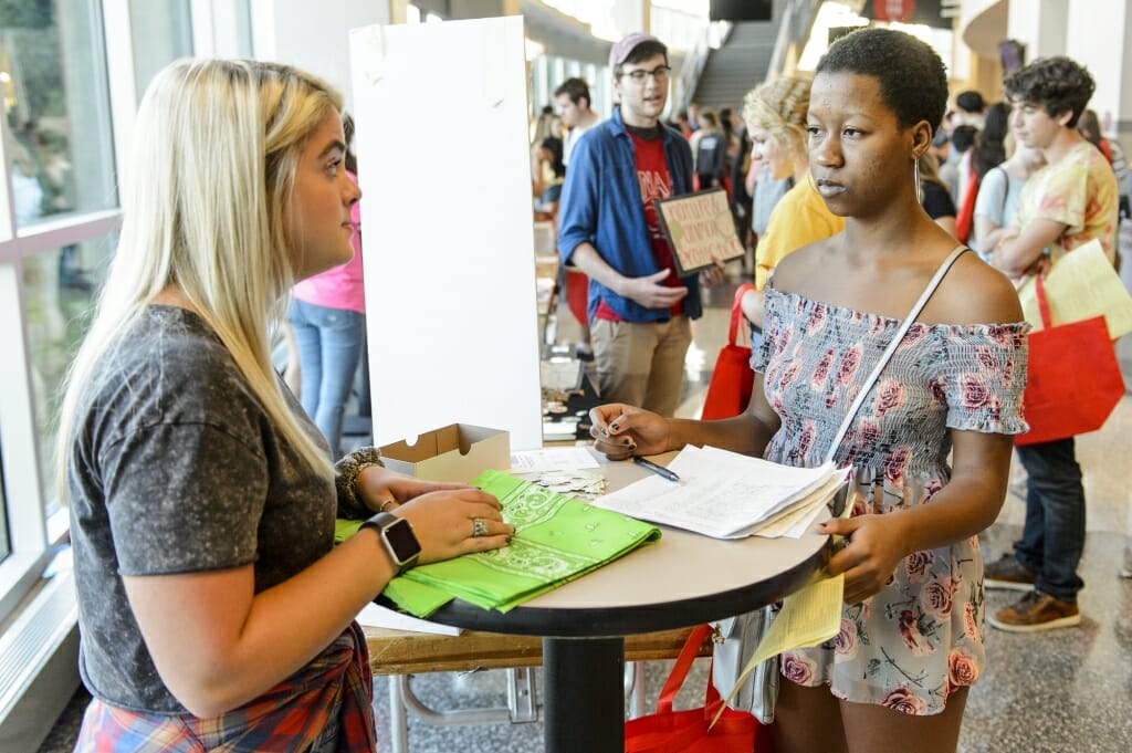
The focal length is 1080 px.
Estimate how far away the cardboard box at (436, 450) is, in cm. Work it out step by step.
Endpoints: (379, 453), (510, 453)
Actual size ≈ 19.9 cm
Size in pixels = 510 − 379 = 131 px
Depth = focal length × actual size / size in pixels = 1080 × 19.9 / 131 = 164.1 cm
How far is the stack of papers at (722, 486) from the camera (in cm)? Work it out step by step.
Endpoints: (594, 503), (848, 468)
Actual size ≈ 33.4 cm
Size in pixels = √((848 − 594)² + (503 − 468)²) = 256 px
Depth = focal length × actual size / size in pixels = 1080 × 33.4 / 256 = 140.9 cm
